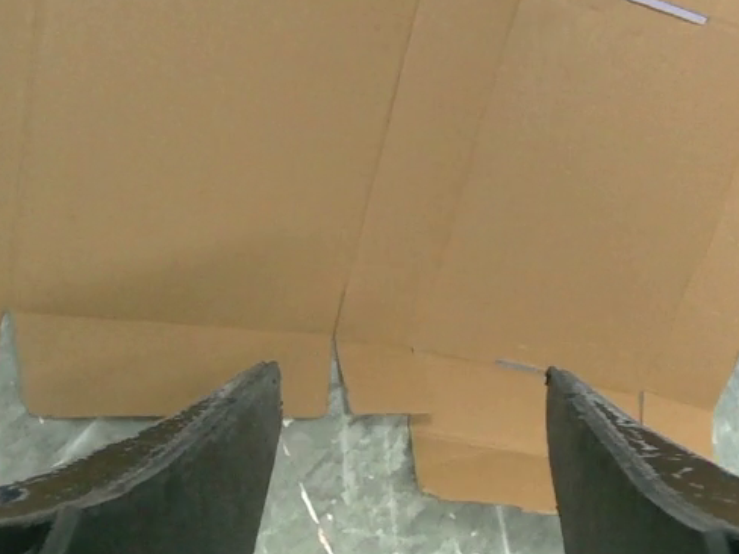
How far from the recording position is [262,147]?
0.370 metres

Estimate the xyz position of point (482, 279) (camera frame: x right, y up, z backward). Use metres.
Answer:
(0.078, -0.002, -0.443)

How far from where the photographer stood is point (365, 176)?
1.299 ft

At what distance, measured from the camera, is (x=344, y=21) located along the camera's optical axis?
35.7 centimetres

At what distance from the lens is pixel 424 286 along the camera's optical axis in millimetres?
440

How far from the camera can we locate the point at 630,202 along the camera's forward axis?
1.387 ft

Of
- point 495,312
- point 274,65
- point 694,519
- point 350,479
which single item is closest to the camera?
point 694,519

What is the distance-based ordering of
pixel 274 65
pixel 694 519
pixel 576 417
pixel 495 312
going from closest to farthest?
pixel 694 519
pixel 576 417
pixel 274 65
pixel 495 312

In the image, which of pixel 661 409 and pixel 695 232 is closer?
pixel 695 232

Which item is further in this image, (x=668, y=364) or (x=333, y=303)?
(x=668, y=364)

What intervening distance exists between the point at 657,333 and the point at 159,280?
337 mm

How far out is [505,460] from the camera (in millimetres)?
428

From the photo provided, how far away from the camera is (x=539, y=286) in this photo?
445 mm

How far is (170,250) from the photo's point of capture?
0.373m

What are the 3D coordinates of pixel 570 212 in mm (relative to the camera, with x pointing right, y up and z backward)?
(134, 43, -426)

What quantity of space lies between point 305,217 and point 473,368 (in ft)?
0.537

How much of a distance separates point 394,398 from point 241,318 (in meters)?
0.109

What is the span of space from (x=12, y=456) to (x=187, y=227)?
0.139m

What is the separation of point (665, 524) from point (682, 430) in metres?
0.447

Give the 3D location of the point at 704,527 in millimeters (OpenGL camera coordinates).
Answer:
(32, -24, -59)

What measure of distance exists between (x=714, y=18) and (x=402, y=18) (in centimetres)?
19.4

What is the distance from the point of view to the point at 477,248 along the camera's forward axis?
1.427 feet

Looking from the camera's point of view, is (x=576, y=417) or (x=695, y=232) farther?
(x=695, y=232)
